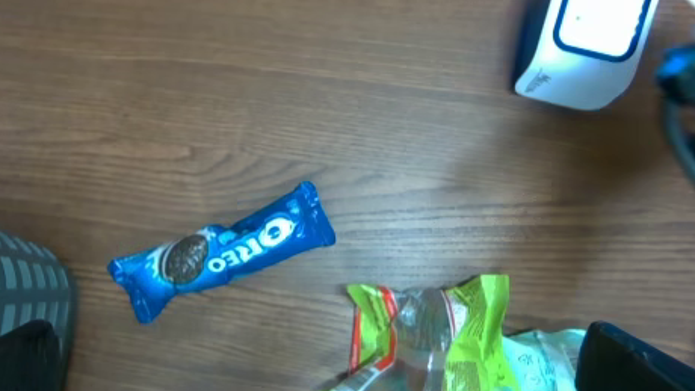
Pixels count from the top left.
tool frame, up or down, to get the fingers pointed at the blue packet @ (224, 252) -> down
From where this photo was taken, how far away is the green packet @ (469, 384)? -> approximately 0.404 metres
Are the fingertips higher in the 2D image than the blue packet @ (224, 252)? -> no
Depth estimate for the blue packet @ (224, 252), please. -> approximately 0.426 metres
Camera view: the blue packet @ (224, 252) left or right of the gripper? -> left
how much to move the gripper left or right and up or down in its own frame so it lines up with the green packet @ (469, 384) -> right: 0.131 metres; down: 0.260 metres
